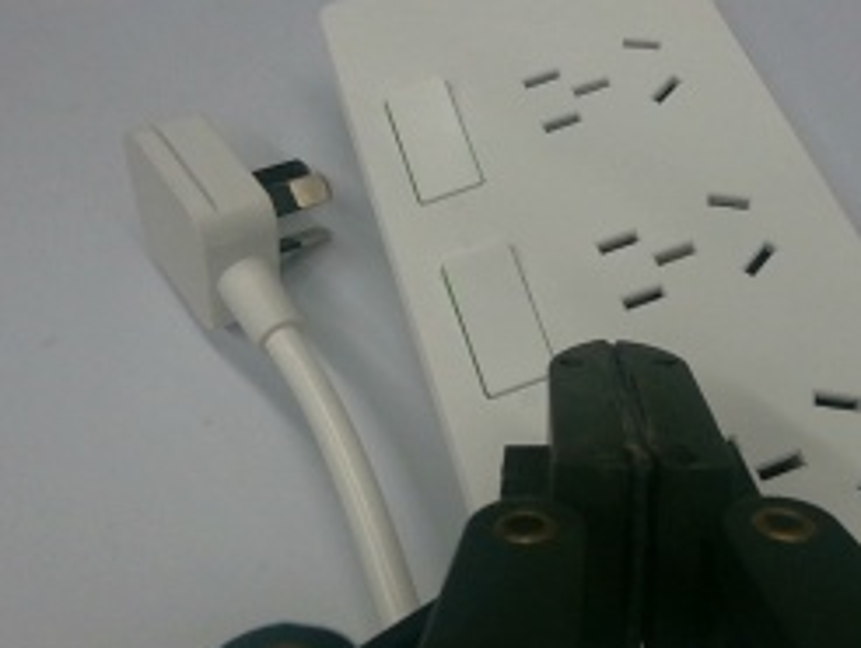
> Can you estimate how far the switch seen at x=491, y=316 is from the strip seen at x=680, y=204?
about 4.3 centimeters
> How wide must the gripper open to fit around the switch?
about 1.4 centimeters
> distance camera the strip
about 14.8 centimeters
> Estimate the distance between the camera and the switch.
about 14.2 centimeters
